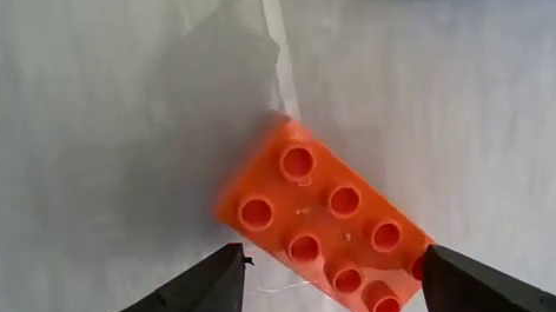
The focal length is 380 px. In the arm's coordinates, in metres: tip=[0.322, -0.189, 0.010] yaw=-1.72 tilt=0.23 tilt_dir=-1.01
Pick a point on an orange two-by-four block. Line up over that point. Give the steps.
Orange two-by-four block: pixel (325, 234)
Going straight down, the gripper lands at: (327, 263)
Offset right in the image ≈ -0.003 m
Offset up in the image ≈ 0.011 m
Image right, in the arm's axes = (cos(yaw), sin(yaw)) = (cos(-1.72), sin(-1.72)) = (-0.149, -0.989)
Image up, in the arm's axes = (-sin(yaw), cos(yaw)) = (0.989, -0.149)
Move = offset right · image right + offset up · image up = -0.003 · (-0.149, -0.989) + 0.011 · (0.989, -0.149) = (0.011, 0.001) m
New position = tip + move = (0.322, -0.189) + (0.011, 0.001) = (0.333, -0.188) m
Distance to move = √(0.011² + 0.001²) = 0.011 m
Already lined up (within 0.02 m)? 0.011 < 0.02, so yes
